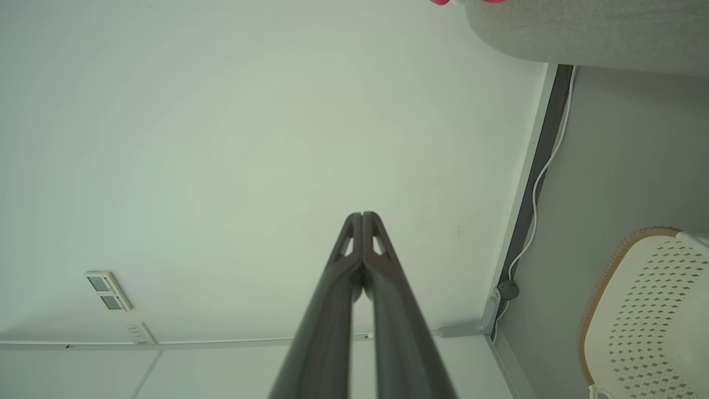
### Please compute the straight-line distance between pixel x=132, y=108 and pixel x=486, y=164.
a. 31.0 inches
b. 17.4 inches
a

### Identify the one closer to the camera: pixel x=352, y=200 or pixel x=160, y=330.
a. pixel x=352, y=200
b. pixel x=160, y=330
a

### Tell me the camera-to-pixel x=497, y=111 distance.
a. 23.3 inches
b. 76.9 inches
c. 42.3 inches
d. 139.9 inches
a

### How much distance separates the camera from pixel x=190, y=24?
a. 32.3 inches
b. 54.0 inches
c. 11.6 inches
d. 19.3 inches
d

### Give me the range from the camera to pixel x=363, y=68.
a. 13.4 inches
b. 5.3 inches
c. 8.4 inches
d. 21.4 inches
d

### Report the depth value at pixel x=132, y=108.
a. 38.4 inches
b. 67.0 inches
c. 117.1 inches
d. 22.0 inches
d

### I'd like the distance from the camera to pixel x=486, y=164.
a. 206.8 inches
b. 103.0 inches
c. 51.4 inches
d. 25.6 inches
d

